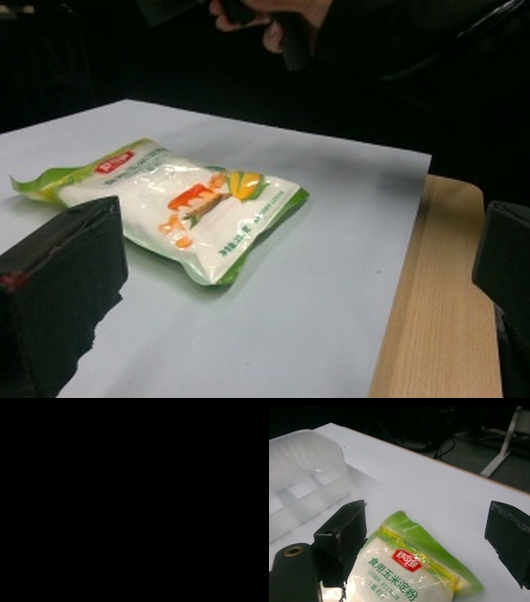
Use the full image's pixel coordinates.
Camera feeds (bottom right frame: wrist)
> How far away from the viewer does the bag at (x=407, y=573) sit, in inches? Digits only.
7.7
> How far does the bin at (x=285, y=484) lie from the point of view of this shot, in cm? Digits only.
36.8
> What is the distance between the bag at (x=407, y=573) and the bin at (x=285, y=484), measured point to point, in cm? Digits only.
31.8
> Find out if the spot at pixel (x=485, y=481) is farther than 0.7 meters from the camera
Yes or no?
no
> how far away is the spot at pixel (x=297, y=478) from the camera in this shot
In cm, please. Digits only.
37.8
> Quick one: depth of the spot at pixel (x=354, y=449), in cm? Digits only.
47.6
